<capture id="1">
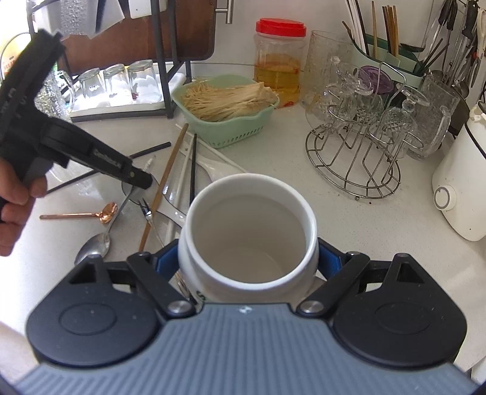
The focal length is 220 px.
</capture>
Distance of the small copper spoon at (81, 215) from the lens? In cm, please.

24.0 cm

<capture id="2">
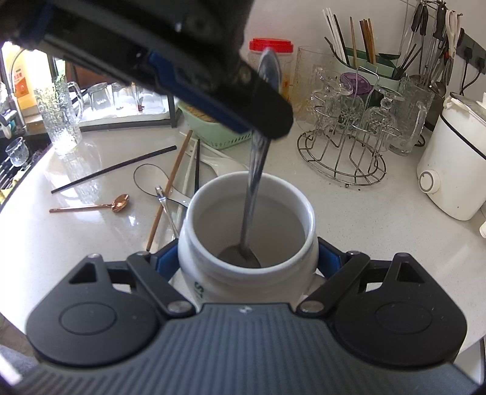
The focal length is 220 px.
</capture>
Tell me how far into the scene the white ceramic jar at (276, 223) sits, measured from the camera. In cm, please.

13.2 cm

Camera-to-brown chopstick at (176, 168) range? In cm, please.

31.1 cm

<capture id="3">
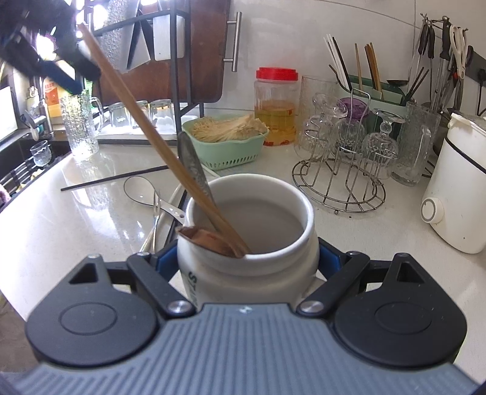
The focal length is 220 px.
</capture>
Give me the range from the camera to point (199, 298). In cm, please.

9.3 cm

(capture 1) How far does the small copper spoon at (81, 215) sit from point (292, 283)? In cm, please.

28.2 cm

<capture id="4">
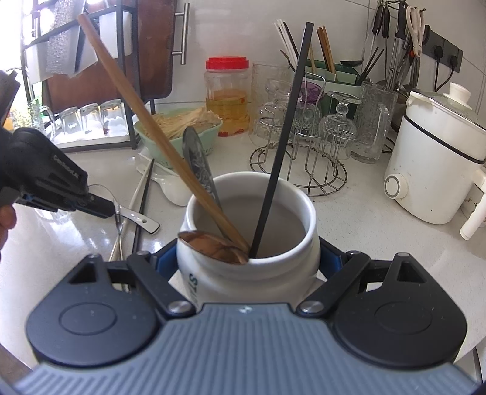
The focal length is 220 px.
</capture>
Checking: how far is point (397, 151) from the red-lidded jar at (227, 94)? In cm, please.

34.1 cm

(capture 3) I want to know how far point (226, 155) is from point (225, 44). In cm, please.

28.1 cm

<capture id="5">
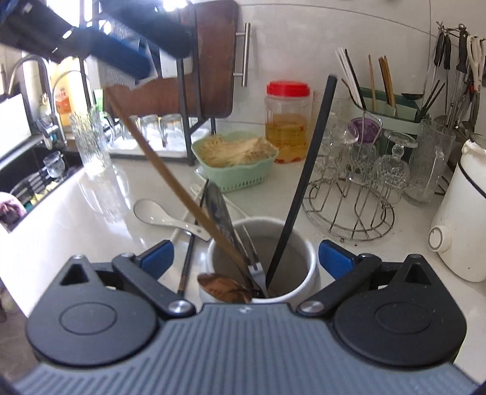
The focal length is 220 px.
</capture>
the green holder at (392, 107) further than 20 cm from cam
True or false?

True

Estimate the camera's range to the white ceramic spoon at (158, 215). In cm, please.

33.8 cm

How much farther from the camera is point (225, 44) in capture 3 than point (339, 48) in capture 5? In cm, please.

11.0 cm

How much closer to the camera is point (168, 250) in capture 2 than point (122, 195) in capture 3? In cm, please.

21.7 cm

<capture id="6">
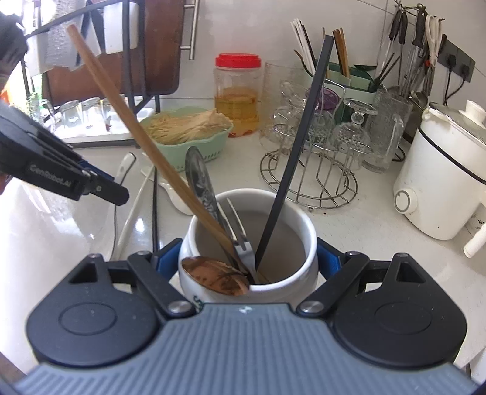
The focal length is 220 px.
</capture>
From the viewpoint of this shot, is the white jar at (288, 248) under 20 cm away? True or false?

True

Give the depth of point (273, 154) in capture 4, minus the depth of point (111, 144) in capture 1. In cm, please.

7.7 cm

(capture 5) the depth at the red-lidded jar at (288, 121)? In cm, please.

44.3 cm

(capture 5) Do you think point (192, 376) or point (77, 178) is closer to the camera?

Point (192, 376)

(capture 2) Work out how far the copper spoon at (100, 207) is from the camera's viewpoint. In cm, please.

26.4 cm

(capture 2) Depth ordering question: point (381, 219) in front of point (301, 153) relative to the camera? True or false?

True

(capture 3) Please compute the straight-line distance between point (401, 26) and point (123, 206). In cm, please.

70.5 cm

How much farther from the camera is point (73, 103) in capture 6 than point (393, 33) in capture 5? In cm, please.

5.5 cm

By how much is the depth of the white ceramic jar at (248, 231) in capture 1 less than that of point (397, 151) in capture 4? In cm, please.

16.3 cm

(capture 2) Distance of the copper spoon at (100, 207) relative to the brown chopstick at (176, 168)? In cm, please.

12.4 cm

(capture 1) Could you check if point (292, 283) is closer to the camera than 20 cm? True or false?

True

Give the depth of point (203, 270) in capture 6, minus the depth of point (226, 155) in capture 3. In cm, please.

-27.4 cm

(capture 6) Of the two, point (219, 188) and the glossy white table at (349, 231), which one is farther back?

Point (219, 188)

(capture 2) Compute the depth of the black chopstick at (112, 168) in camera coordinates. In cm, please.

32.4 cm

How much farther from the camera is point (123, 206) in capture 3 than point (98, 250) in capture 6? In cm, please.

7.9 cm

